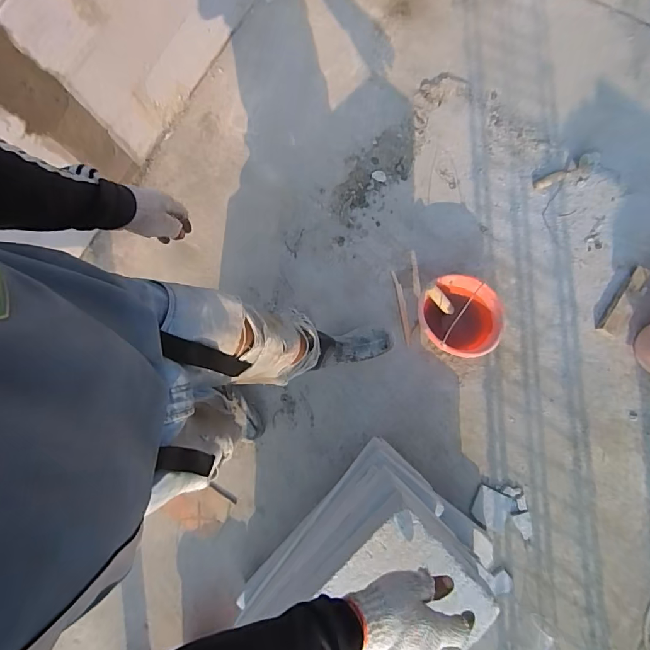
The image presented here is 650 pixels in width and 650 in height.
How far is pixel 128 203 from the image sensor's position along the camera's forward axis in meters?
0.555

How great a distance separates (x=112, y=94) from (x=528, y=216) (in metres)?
1.489

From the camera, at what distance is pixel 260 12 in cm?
180.5

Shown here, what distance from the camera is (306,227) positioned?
1.507 meters

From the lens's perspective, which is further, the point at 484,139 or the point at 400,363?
the point at 484,139

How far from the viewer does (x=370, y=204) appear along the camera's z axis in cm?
152.3

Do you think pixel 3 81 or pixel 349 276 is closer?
pixel 3 81

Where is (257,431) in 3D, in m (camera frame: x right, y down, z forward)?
(-0.217, 0.350, 1.366)

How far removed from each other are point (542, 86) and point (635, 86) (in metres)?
0.340

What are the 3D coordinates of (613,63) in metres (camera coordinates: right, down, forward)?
(1.186, -1.070, 1.615)

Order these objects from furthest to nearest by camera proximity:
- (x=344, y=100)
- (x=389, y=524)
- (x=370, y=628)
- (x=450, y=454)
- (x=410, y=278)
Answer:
(x=344, y=100) → (x=410, y=278) → (x=450, y=454) → (x=389, y=524) → (x=370, y=628)

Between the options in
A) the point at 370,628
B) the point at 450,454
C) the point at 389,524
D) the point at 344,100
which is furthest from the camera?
the point at 344,100

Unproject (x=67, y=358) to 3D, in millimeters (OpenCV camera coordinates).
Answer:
(-186, 24, 305)

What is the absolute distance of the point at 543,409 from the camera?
1.353m

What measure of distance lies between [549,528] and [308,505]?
0.765 meters

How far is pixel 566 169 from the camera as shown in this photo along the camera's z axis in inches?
58.89

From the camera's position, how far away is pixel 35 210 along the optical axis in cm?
45.6

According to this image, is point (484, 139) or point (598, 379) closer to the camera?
point (598, 379)

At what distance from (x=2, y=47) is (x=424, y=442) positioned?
60.31 inches

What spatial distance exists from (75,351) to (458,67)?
1956mm

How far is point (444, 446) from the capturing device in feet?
4.287

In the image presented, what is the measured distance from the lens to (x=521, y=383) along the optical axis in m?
1.358

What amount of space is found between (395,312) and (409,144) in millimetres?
679
